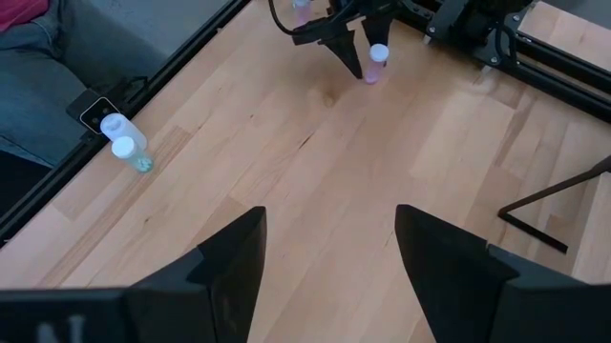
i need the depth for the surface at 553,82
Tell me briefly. Roughly 475 mm from the viewpoint.
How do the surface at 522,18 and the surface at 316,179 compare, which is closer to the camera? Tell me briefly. The surface at 316,179, I think.
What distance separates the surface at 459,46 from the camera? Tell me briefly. About 485 mm.
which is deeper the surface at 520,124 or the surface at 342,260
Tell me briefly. Looks like the surface at 520,124.
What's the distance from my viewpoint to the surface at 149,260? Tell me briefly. 378 mm from the camera.
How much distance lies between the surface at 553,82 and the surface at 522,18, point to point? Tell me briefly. ~115 mm
